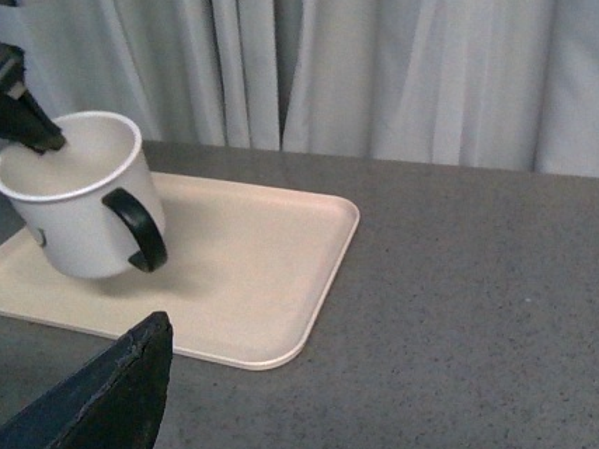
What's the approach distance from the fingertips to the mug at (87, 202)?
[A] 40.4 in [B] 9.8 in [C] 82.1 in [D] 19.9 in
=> [B] 9.8 in
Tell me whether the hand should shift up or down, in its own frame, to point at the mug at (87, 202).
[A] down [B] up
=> [A] down
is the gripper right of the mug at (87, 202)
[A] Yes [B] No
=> [A] Yes
